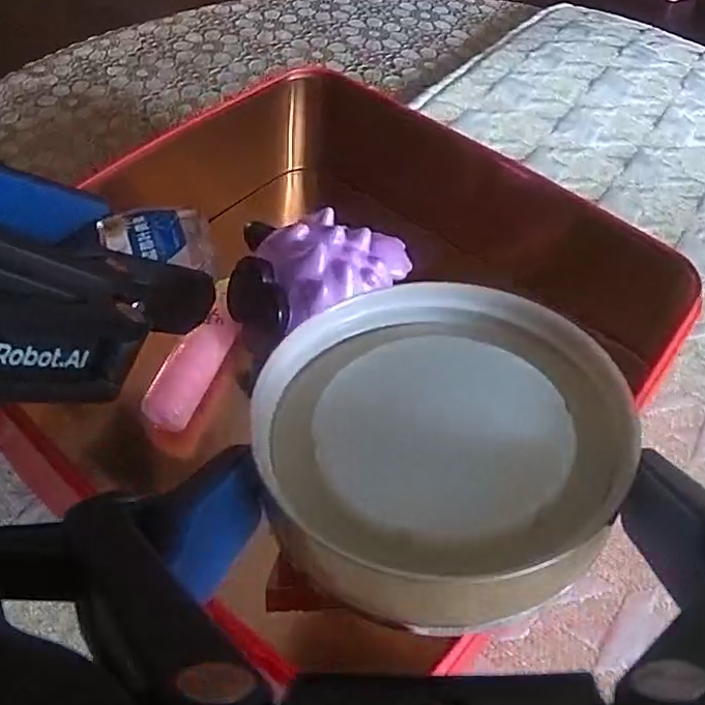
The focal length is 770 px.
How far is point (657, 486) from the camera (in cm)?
11.3
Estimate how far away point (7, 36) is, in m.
1.35
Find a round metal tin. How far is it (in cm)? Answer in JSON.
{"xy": [447, 434], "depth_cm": 13.4}
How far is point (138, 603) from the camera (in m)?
0.07
